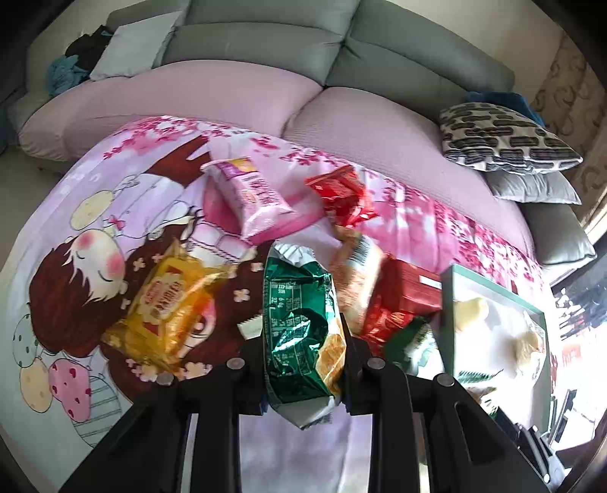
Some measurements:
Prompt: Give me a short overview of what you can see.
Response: I'm looking down at a surface covered by a pink and white cloth with cartoon artwork, where several colourful snack packets and a green-rimmed tray are lying. My black gripper is in the foreground with a shiny green packet. Behind the surface is a sofa with pink seats, a grey-green back and some cushions.

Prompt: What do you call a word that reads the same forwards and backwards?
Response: A palindrome

Prompt: Let me check the distance from the red crinkled packet at 341,193 to the pink packet at 254,197. Answer in cm. Return JSON.
Response: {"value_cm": 9.1}

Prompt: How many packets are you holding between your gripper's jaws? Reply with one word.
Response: One

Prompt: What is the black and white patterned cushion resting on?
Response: The patterned cushion is resting on top of a plain grey cushion on the sofa.

